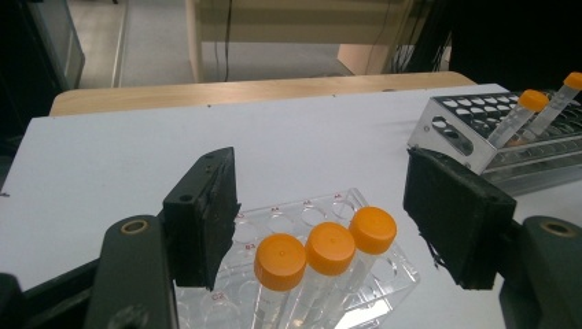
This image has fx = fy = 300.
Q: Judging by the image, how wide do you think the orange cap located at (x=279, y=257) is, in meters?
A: 0.019m.
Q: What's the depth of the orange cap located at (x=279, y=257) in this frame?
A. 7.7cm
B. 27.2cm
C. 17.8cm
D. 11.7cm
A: D.
